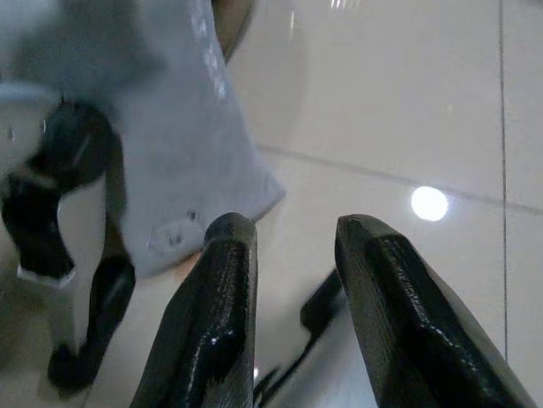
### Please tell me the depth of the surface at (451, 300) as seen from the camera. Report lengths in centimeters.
Looks like 6.3 centimeters.

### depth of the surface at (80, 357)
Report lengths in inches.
Somewhere near 19.7 inches.

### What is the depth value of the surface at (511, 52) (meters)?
About 0.756 meters from the camera.

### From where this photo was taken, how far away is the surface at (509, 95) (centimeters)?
Depth: 70.2 centimeters.

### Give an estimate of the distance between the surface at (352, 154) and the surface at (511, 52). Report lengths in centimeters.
It comes to 45.1 centimeters.

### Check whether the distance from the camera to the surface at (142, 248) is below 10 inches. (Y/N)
N.

